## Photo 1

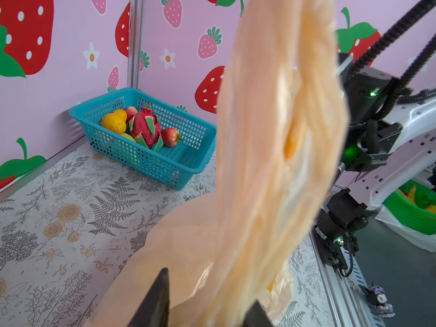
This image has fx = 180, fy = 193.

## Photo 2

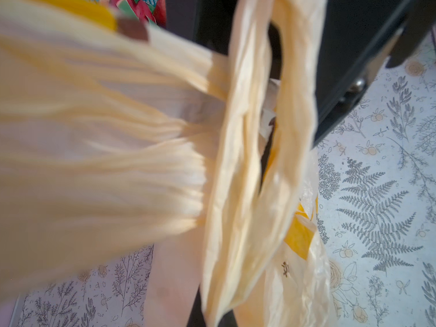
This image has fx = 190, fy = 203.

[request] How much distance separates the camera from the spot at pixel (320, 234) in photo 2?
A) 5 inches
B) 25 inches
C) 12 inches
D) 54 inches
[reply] C)
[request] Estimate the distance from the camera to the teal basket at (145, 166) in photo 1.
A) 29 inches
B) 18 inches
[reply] B)
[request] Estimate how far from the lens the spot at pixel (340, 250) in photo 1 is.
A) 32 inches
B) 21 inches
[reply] B)
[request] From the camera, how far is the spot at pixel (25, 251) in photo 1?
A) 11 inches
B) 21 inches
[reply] A)
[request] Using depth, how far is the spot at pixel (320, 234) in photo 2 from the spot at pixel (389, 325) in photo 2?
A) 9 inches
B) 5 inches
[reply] B)
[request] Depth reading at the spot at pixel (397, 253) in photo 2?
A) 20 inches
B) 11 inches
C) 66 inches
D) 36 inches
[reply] B)
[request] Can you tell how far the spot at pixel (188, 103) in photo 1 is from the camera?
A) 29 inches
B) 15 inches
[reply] A)
